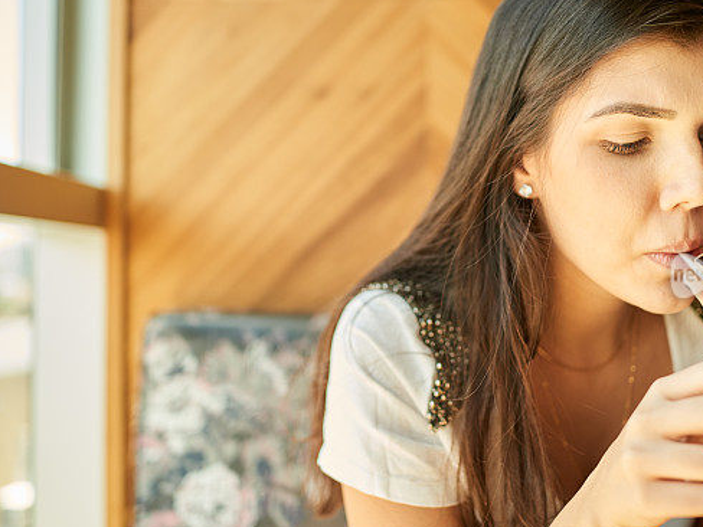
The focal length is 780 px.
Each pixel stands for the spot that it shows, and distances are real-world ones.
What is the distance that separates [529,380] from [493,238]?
187 mm

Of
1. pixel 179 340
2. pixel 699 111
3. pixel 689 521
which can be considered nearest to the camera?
pixel 699 111

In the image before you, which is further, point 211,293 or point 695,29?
point 211,293

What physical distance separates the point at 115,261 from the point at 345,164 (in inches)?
21.6

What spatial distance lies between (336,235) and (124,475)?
0.72 m

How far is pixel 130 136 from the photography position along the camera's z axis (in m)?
1.79

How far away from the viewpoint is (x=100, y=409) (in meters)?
1.78

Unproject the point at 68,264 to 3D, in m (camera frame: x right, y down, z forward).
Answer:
(-0.62, 0.00, 1.79)

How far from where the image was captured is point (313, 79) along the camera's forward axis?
1.73 metres

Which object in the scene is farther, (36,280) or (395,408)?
(36,280)

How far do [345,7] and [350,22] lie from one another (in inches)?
1.3

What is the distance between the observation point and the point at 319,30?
1.72 m

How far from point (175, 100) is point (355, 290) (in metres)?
0.93

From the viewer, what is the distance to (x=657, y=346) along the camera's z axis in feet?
3.67

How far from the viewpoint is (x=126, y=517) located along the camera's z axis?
1782 millimetres

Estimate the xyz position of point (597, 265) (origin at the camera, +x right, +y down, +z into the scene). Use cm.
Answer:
(29, 0, 90)

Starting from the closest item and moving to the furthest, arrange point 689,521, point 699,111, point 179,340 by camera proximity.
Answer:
point 699,111, point 689,521, point 179,340

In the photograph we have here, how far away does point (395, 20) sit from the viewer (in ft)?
5.57

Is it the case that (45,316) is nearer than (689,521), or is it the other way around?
(689,521)

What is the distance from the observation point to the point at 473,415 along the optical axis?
36.8 inches

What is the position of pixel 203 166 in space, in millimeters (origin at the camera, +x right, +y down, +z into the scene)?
(-323, -214, 1766)

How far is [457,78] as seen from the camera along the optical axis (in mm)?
1679

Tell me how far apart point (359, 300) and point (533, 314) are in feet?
0.75
